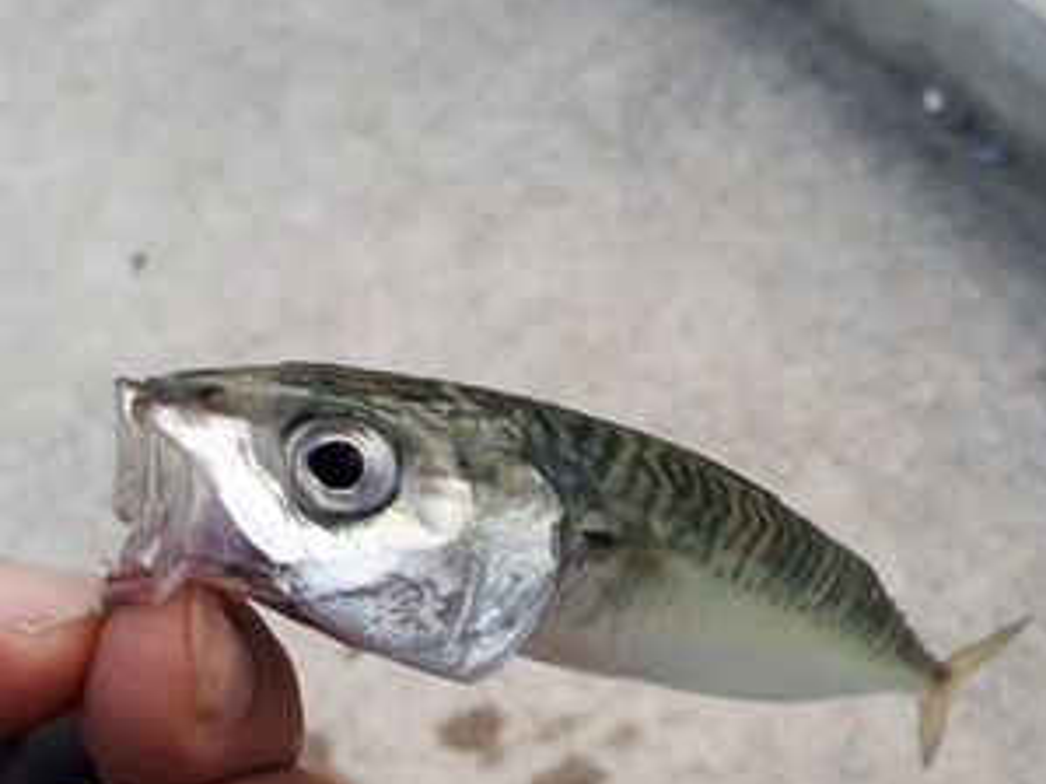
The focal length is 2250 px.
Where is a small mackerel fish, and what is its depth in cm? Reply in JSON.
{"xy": [498, 540], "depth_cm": 17.5}
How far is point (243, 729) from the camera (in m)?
0.180
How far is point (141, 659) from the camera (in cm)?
17.2
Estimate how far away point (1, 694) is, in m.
0.178
